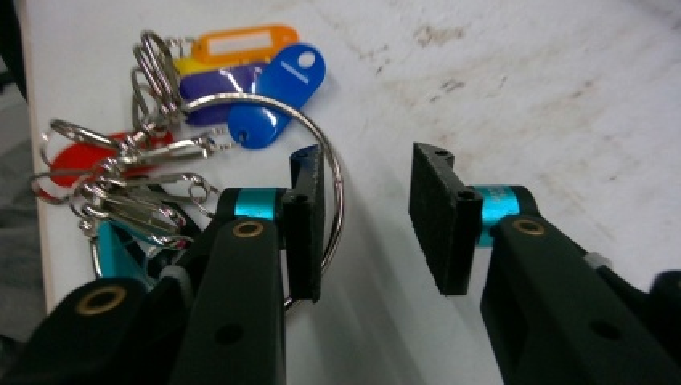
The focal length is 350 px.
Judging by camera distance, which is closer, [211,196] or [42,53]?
[211,196]

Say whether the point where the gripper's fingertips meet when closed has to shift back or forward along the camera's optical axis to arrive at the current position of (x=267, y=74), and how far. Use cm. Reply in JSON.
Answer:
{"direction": "forward", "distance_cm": 2.3}

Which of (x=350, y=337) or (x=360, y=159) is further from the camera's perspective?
(x=360, y=159)

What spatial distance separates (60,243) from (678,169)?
0.213 m

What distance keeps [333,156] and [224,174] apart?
0.136 feet

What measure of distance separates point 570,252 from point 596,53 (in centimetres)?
12.2

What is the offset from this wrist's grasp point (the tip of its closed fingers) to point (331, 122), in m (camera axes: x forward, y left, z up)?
(0.025, 0.012, 0.034)

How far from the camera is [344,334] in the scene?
101 millimetres

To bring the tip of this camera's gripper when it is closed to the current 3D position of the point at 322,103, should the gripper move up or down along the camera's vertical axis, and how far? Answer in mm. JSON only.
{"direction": "up", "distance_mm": 43}

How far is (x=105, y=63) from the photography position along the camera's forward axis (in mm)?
170

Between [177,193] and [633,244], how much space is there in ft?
0.492

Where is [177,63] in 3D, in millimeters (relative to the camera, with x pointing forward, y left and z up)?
(150, 70, 56)

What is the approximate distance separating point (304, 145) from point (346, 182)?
0.90 inches

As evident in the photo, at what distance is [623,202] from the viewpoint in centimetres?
11.0

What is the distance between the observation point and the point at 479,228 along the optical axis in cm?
7.4

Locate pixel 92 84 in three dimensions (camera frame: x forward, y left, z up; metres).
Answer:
(0.164, 0.117, 0.051)

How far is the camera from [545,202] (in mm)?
113

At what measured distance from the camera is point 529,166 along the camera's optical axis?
120 millimetres

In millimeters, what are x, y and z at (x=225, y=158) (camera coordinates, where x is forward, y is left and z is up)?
(133, 44, 13)

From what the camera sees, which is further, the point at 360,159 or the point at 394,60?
the point at 394,60

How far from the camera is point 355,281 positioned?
0.107m

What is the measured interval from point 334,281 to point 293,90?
0.074 m

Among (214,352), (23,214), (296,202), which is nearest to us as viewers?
(214,352)

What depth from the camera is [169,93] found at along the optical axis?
13.2cm

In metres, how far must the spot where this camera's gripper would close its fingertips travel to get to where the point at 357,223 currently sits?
0.007

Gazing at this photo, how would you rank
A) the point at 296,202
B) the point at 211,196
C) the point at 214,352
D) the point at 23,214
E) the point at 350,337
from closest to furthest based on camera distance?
the point at 214,352 → the point at 296,202 → the point at 350,337 → the point at 211,196 → the point at 23,214

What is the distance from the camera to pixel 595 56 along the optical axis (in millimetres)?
140
